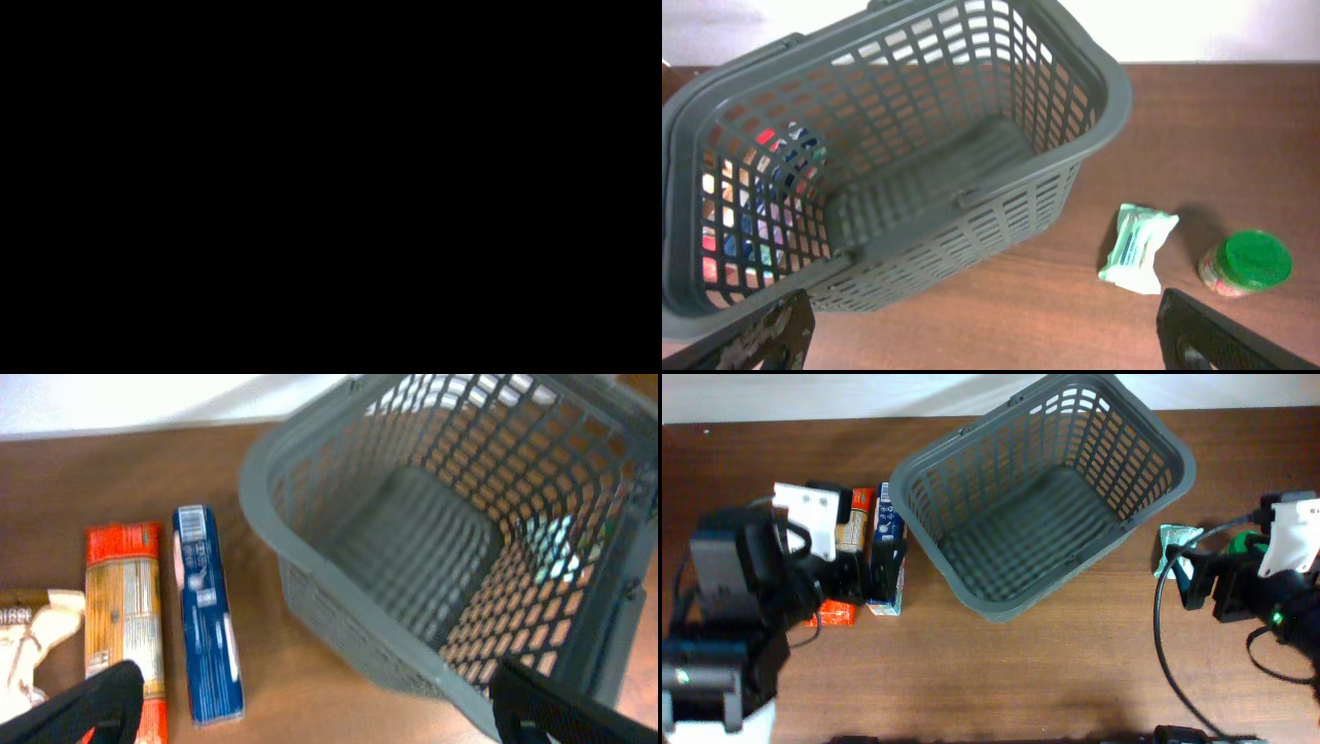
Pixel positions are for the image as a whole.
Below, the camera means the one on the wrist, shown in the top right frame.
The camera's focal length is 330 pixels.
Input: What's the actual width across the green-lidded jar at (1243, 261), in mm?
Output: My estimate is 70 mm.
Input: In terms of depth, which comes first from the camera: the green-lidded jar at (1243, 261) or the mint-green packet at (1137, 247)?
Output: The green-lidded jar sits closer.
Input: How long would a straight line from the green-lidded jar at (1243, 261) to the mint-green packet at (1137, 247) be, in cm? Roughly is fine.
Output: 11 cm or so.
